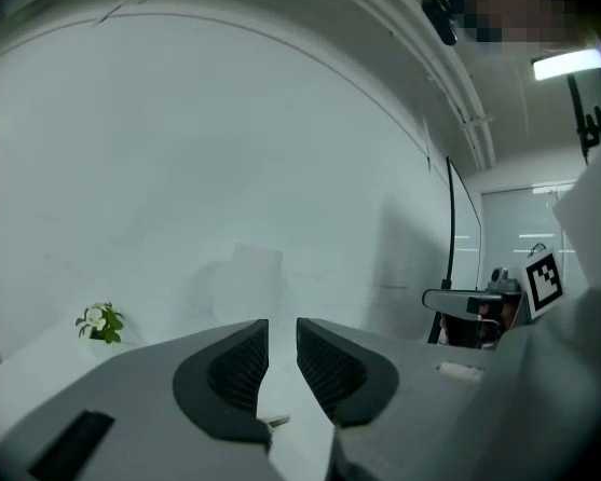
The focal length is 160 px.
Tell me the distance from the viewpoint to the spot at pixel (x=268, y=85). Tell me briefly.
It's 510 mm away.

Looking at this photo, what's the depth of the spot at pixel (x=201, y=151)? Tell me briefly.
About 406 mm from the camera.

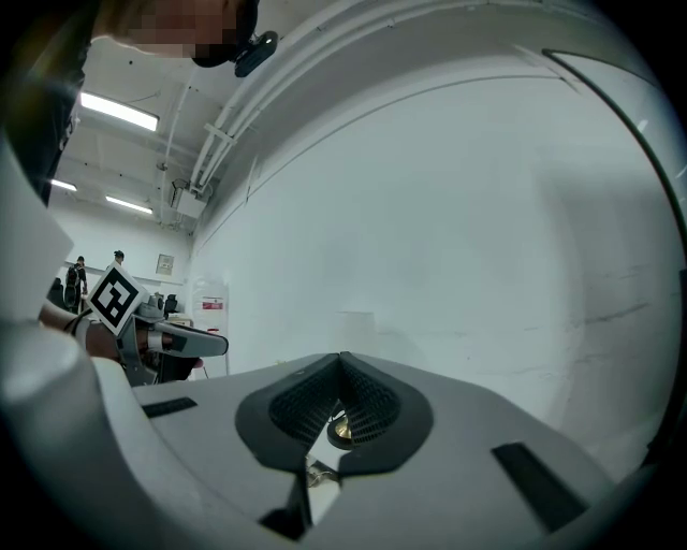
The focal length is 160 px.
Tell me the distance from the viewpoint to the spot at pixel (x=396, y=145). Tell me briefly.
It's 595 mm away.

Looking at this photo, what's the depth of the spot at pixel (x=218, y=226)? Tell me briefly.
About 1939 mm from the camera.

